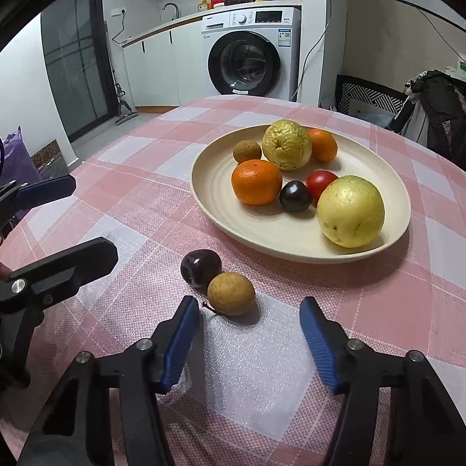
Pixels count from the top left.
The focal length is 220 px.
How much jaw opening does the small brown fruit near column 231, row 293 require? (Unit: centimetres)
2.6 centimetres
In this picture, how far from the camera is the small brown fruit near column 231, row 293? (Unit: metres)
0.111 metres
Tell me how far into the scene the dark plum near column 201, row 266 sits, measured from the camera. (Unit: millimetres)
122 millimetres
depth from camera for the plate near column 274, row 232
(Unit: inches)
6.3 inches
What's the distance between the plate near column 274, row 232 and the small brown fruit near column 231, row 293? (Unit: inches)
2.6 inches
